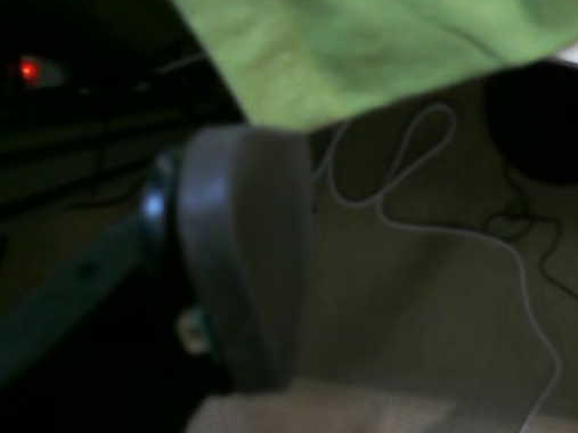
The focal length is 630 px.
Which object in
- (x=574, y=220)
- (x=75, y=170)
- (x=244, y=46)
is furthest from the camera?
(x=574, y=220)

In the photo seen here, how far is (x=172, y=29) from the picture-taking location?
2.746 ft

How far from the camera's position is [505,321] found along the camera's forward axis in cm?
90.9

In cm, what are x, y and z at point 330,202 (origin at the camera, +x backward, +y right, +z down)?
(-89.9, 6.1, -2.0)

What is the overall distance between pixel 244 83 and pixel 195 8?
0.064 feet

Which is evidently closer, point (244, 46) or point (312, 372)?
point (244, 46)

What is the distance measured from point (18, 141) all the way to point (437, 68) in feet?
0.91

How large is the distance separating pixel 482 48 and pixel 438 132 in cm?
72.9

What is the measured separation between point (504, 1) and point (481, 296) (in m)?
0.81

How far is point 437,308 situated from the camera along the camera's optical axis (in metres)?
0.92

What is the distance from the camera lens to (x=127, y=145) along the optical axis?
1.668 ft

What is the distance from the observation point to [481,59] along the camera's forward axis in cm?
15.0

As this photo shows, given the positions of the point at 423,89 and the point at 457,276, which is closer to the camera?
the point at 423,89

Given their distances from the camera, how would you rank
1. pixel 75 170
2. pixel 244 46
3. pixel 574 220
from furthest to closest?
pixel 574 220 > pixel 75 170 > pixel 244 46

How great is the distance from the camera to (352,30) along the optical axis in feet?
0.50

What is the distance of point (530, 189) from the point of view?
0.86 m

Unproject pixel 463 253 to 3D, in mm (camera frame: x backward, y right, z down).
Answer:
(-893, 255, 55)

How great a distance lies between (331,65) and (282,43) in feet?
0.04

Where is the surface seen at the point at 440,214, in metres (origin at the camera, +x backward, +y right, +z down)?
(-0.884, 0.218, -0.003)

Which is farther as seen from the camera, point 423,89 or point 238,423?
point 238,423

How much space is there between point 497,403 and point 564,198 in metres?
0.34

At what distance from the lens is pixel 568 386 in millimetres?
918

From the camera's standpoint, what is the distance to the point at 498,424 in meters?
0.95
